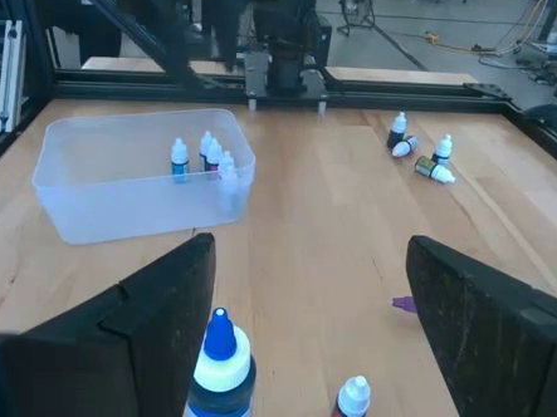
- Measure the gap from the fingertips to the blue bottle at 219,366. A rough figure will do.
- The blue bottle at 219,366 lies roughly 0.10 metres from the fingertips.
